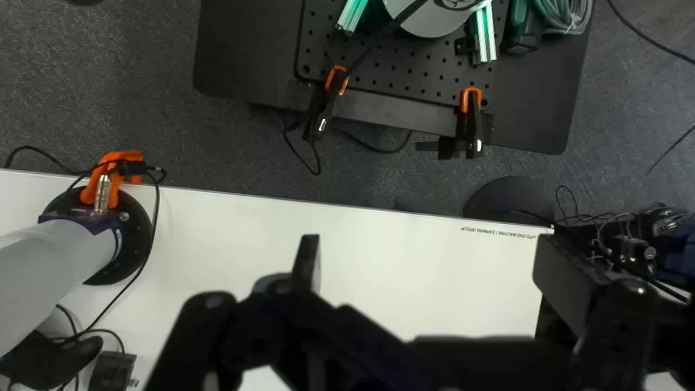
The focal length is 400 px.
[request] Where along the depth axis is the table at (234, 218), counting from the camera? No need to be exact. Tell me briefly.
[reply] About 67cm from the camera.
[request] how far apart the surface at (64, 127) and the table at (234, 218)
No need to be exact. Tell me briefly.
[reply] I'd say 104cm.
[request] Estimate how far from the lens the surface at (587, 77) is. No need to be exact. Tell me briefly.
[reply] 162cm.
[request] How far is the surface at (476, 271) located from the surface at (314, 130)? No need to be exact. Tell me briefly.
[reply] They're about 43cm apart.
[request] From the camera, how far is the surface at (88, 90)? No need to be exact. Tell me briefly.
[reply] The depth is 133cm.
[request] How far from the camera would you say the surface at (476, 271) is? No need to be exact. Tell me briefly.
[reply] Around 77cm.
